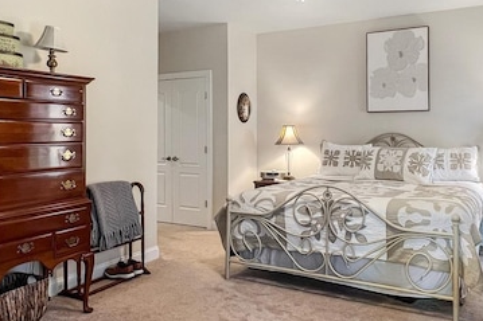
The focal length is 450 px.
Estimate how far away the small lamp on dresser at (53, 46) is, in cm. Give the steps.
Endpoints: (45, 25), (53, 72)
Physical span ≈ 34.3 cm
Span in pixels = √((53 - 45)² + (72 - 25)²) = 48 px
Depth = focal length × physical span / span in pixels = 450 × 34.3 / 48 = 321.6 cm
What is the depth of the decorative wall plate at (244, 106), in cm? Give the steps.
Endpoints: (244, 92), (244, 123)
Physical span ≈ 41.4 cm
Span in pixels = 123 - 92 = 31 px
Depth = focal length × physical span / span in pixels = 450 × 41.4 / 31 = 601.0 cm
